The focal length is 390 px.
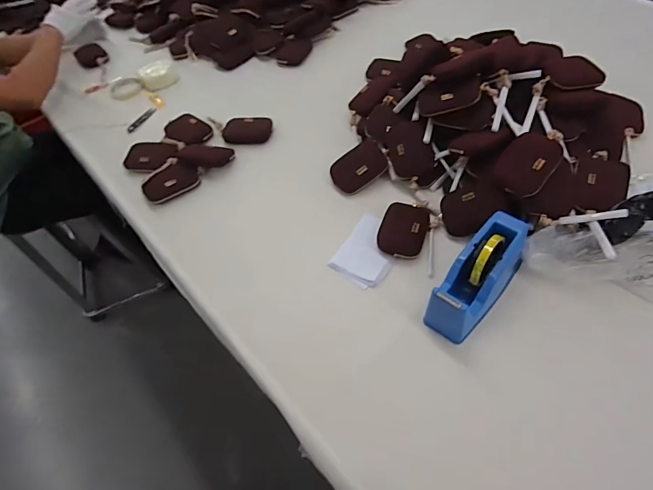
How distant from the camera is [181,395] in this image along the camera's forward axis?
1.366m

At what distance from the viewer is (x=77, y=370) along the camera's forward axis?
196.1 cm

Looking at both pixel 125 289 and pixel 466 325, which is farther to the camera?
pixel 125 289

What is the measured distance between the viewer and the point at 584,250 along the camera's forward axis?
0.608 m

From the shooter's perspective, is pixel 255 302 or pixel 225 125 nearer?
pixel 255 302

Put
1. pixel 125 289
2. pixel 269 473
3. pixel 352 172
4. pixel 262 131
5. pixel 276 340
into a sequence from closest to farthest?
pixel 276 340
pixel 352 172
pixel 262 131
pixel 269 473
pixel 125 289

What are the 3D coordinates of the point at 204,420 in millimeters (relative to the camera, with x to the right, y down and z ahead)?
(-394, 576, 1319)

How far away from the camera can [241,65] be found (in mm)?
1195

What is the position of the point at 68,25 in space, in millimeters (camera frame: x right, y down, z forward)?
(-761, -652, 1265)

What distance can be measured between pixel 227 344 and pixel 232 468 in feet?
2.691

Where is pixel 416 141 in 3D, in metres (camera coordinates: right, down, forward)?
(0.183, -0.207, 0.777)

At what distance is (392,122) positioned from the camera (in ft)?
2.654

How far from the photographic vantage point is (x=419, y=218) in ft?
2.374

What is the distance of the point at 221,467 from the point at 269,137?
1063 millimetres

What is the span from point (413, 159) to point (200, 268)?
0.467 meters

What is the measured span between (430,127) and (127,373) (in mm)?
1739

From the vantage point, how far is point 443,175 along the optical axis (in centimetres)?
77.6

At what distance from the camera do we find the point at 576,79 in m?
0.705

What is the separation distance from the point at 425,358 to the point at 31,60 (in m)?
1.319

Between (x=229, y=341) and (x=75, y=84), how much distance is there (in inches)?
41.98

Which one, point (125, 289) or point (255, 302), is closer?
point (255, 302)

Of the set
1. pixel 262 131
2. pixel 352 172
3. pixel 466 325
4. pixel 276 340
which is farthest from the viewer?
pixel 262 131

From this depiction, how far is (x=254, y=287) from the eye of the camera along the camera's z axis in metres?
0.731
